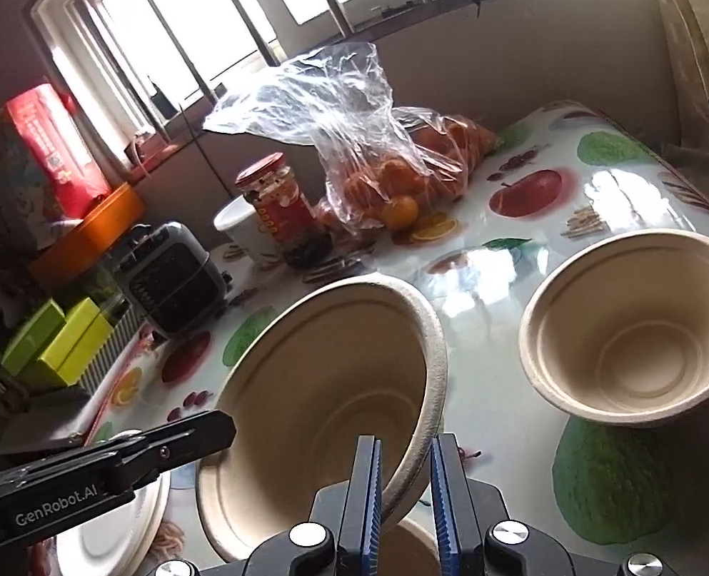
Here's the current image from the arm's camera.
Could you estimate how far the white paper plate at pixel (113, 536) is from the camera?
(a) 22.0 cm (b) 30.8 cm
b
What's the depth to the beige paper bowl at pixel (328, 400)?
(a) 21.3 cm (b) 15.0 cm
a
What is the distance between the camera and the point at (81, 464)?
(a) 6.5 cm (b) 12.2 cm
b
